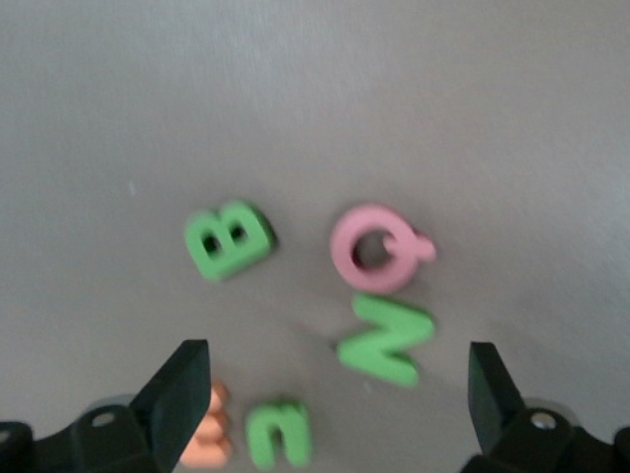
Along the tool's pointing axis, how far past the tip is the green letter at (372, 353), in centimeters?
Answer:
3.0
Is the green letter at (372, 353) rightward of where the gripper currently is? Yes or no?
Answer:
yes
